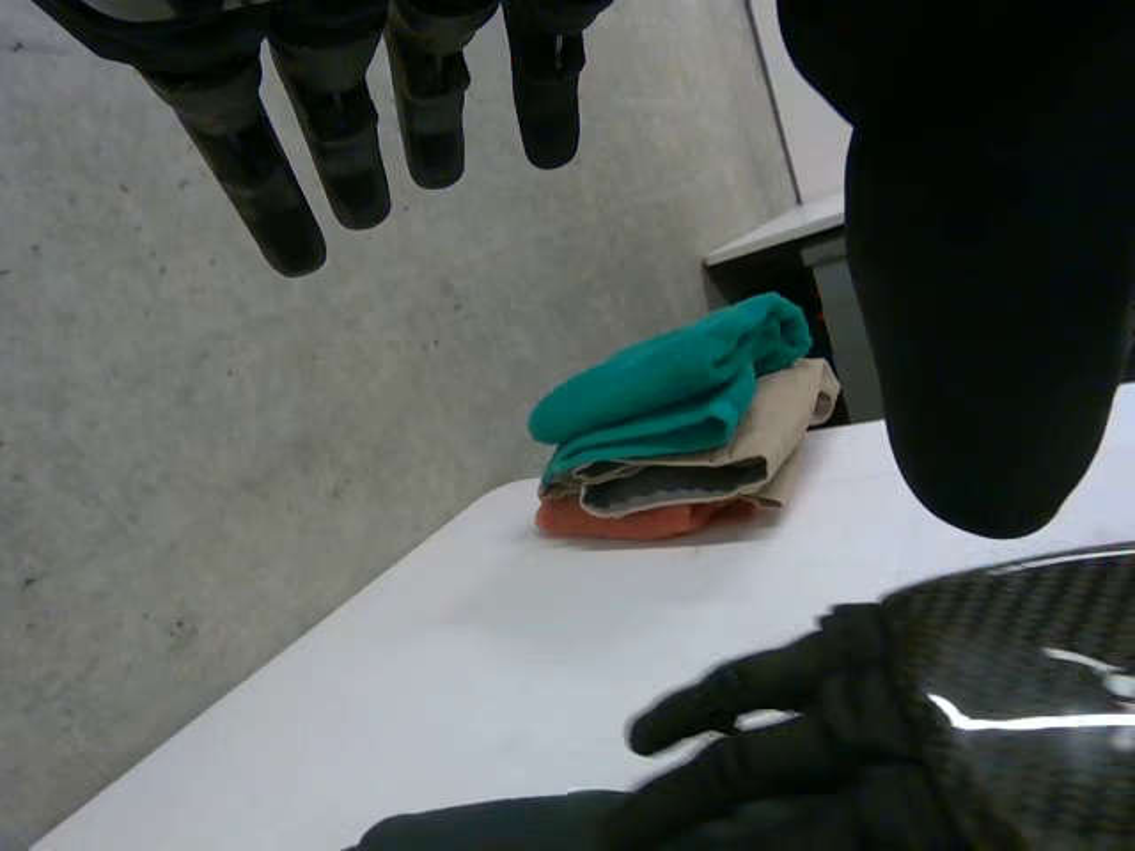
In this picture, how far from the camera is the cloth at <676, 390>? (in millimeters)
530 millimeters
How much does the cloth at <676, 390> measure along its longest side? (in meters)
0.231 meters
